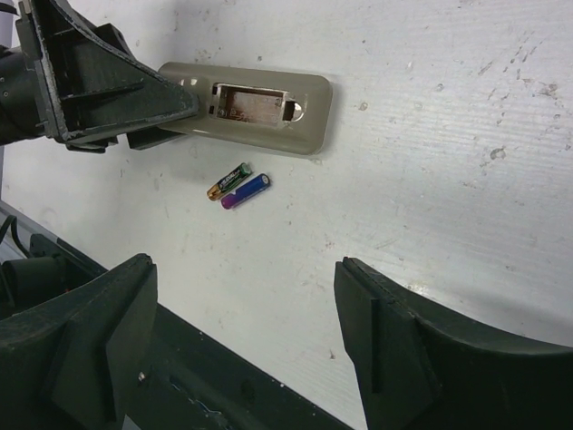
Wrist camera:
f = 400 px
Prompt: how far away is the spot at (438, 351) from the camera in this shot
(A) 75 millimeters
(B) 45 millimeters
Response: A

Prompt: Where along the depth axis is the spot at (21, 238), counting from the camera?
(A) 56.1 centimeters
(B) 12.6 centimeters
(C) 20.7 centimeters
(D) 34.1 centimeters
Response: A

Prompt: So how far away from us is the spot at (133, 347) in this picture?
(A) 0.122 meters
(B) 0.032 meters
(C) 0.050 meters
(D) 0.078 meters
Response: A

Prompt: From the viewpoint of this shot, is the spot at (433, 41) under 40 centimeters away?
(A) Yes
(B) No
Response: A

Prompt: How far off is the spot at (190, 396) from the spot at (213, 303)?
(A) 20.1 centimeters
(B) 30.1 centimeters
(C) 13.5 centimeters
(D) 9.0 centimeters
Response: D

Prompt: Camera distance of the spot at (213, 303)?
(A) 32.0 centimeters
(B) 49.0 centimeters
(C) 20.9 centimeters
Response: A

